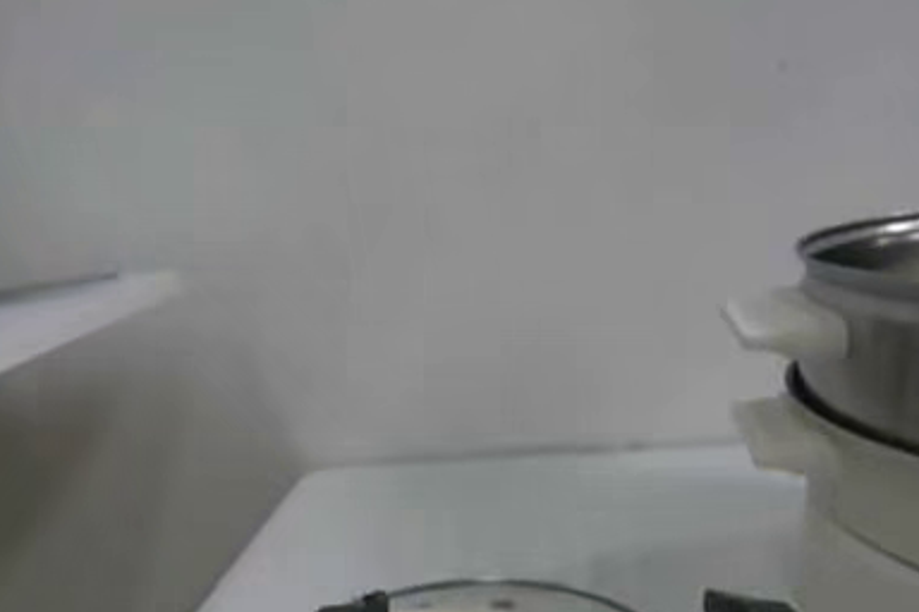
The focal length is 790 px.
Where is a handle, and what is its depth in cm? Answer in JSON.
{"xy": [778, 323], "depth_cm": 37.0}
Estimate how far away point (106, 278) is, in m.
0.621
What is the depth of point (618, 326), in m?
0.715
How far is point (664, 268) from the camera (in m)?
0.696
